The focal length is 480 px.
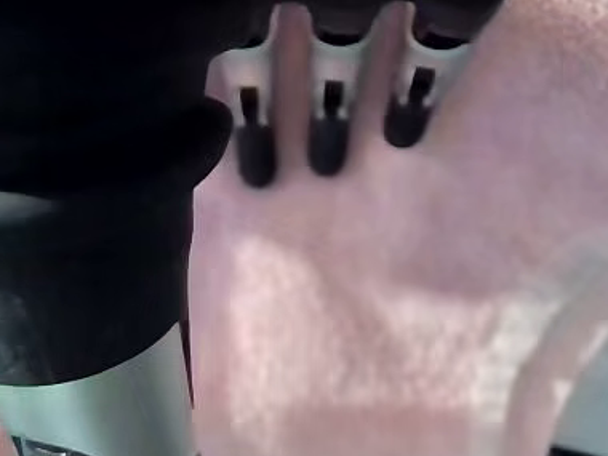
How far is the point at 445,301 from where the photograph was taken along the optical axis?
21.2 cm

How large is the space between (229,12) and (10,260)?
0.04m

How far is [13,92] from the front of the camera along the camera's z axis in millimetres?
47

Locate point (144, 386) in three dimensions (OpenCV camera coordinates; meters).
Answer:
(-0.024, 0.024, 0.075)

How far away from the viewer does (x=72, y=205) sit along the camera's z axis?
0.06 m

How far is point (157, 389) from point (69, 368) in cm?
1.5

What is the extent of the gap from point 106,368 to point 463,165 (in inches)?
6.08

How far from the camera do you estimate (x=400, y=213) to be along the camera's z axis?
0.20 metres

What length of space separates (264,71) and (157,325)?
10.1cm

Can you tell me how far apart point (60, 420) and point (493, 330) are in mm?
189

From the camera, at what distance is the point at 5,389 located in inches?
2.68

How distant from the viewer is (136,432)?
0.08 meters

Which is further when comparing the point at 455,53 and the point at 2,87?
the point at 455,53

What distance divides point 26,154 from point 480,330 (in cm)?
20.3

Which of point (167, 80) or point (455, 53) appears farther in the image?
point (455, 53)

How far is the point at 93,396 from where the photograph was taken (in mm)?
70

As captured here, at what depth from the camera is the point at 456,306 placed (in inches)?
8.37

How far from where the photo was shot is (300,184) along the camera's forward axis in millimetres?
189

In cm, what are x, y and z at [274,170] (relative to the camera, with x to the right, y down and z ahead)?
(-1.1, -2.2, 18.4)

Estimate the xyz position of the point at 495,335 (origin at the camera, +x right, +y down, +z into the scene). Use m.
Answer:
(0.085, 0.048, 0.217)
